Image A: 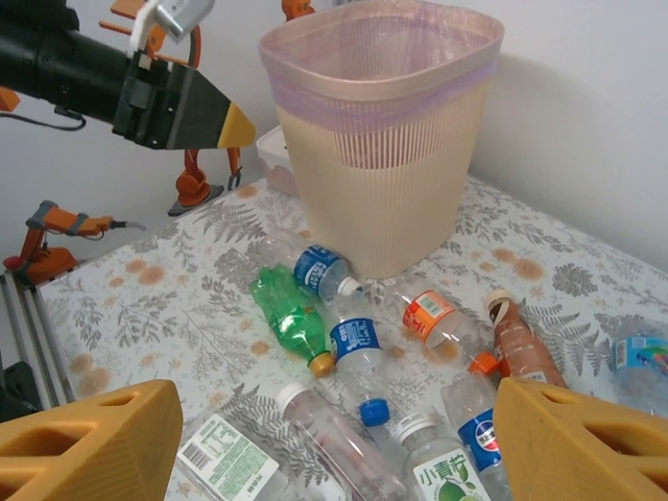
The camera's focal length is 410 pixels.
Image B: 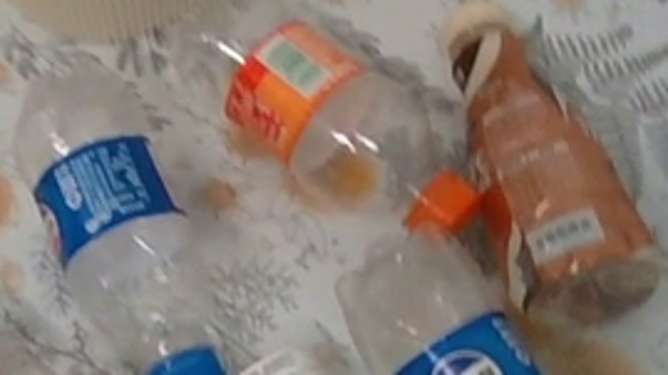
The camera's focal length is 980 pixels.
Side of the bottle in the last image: left.
